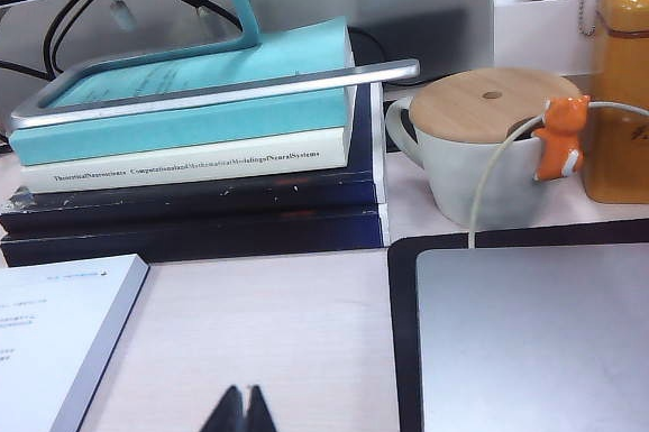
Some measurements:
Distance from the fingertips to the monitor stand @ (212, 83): 33.2 centimetres.
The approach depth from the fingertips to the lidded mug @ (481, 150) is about 21.0 centimetres.
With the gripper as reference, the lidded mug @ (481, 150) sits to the right.
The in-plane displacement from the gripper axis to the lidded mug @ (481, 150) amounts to 11.3 centimetres right and 5.4 centimetres down.
